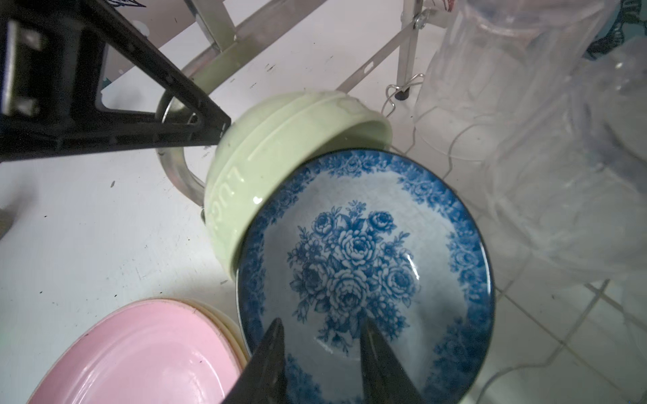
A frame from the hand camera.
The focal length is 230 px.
### To be at the pale green bowl located at (x=300, y=125), must the pink plate located at (x=156, y=355) go farther from the camera or closer to it?
closer

### Is the gap between the gripper fingertips and the blue-patterned white bowl located at (x=362, y=239) at most 2 centimetres, measured in a straight line?
no

### Compared to the blue-patterned white bowl located at (x=362, y=239), is the pink plate located at (x=156, y=355) more to the left or to the right in this photo?
left

### Toward the pink plate located at (x=156, y=355): must the pale green bowl located at (x=300, y=125) shift left or right in the frame?
left

### Which direction on screen, down or up, brings the pale green bowl located at (x=300, y=125) to the blue-patterned white bowl located at (x=362, y=239)?
down

